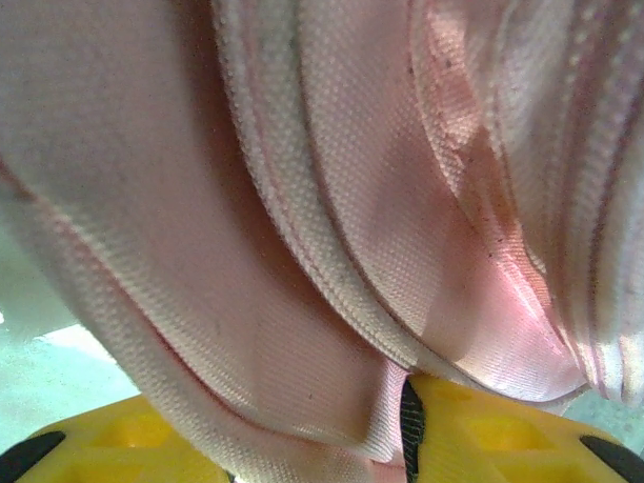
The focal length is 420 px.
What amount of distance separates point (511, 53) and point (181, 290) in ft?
0.187

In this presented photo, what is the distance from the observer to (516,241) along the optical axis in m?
0.079

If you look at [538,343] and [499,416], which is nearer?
[499,416]

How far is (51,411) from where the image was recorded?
109 millimetres

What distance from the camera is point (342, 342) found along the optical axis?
0.075 metres

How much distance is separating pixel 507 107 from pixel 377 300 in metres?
0.037

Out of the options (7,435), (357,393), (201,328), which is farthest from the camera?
(7,435)

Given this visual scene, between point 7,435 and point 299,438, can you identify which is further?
point 7,435

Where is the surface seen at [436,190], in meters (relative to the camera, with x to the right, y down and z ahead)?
(0.020, -0.009, 0.074)

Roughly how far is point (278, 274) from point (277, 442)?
2.9 cm

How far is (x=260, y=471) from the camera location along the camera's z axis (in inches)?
2.70

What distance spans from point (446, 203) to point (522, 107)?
2.0cm

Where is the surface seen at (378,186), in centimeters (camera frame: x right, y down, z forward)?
(0.9, -0.9, 6.7)

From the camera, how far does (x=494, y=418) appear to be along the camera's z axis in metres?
0.072

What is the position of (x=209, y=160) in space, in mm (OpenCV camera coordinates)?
(-16, -11, 58)

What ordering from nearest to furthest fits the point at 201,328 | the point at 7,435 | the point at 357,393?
the point at 201,328
the point at 357,393
the point at 7,435

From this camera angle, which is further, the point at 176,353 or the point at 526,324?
the point at 526,324

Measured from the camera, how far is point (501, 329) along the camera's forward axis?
0.088m

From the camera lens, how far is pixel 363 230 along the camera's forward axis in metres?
0.066

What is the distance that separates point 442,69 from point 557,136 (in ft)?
0.066

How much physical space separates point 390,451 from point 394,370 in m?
0.019

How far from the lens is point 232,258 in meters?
0.062

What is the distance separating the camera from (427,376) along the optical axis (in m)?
0.086
